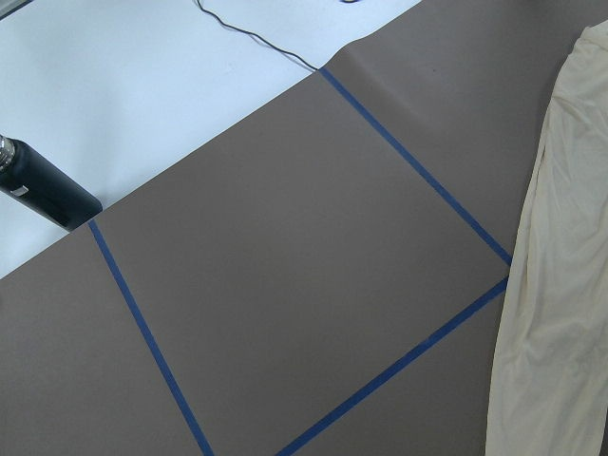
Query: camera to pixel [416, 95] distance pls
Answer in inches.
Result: Approximately 24.5 in.
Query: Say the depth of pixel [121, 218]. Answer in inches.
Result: About 24.3 in.
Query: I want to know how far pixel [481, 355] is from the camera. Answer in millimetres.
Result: I'd estimate 480 mm.
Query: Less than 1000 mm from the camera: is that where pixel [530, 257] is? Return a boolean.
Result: True
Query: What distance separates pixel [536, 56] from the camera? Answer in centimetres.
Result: Looks like 61.8 cm.
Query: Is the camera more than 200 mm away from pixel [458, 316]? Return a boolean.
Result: True
